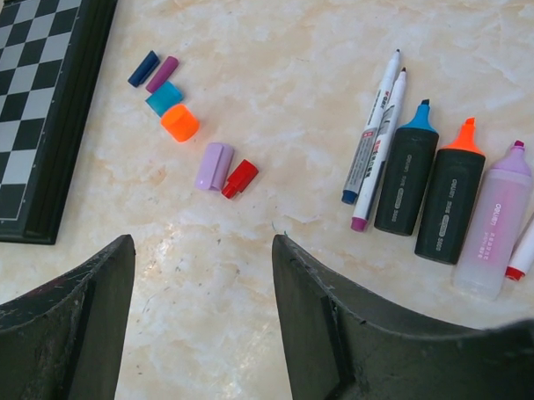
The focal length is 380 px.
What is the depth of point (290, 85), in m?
0.330
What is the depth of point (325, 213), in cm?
28.1
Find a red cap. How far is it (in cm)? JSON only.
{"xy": [243, 175], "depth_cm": 30.5}
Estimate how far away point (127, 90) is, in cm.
40.6
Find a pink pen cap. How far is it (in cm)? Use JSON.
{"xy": [220, 153], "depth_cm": 31.4}
